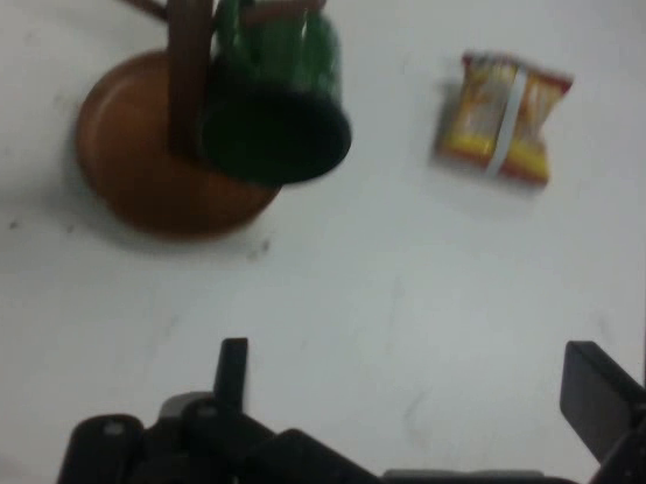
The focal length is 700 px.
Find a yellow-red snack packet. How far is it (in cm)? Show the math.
Position in the image: (501, 117)
Endpoints: (488, 172), (519, 59)
Apparent size = sqrt((519 - 488)**2 + (172 - 59)**2) = 117 px
Real size ~ 9.1 cm
Depth = focal length * real size / apparent size = 700 * 9.1 / 117 = 54.4 cm
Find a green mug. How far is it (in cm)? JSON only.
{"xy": [273, 105], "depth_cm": 41.1}
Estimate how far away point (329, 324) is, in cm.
46.9
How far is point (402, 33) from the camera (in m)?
0.58
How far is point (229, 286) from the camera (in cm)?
46.9
